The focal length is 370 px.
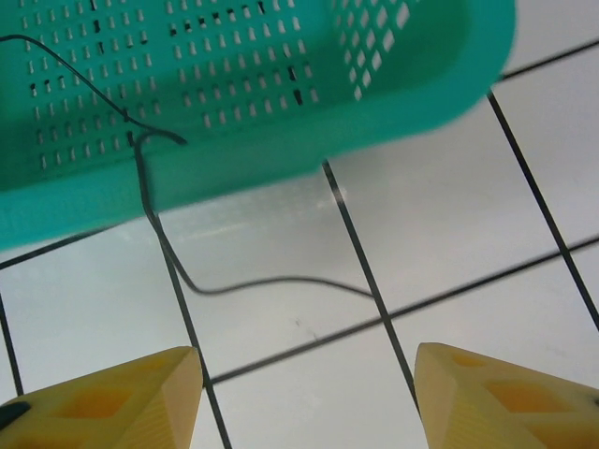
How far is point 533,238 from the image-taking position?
194 mm

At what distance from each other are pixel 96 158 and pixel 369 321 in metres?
0.178

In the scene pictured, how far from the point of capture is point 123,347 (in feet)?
0.656

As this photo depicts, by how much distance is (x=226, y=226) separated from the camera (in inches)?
8.07

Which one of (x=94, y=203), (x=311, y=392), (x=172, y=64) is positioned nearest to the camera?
(x=94, y=203)

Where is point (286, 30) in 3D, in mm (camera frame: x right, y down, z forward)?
(-7, -115, 213)

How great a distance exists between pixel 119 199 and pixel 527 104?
213 millimetres

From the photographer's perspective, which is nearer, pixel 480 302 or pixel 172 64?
pixel 480 302

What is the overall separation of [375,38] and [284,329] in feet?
0.491

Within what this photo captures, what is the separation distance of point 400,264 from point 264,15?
16.3 centimetres

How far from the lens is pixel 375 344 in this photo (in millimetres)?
192

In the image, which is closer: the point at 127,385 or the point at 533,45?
the point at 127,385

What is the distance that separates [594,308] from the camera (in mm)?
188

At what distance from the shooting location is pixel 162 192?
10.3 cm

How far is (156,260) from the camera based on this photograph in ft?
0.673

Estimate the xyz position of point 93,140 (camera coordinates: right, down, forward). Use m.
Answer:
(-0.120, -0.051, 0.213)

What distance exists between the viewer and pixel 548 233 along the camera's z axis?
0.637 feet

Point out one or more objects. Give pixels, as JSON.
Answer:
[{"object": "separate black cable", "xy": [282, 280]}]
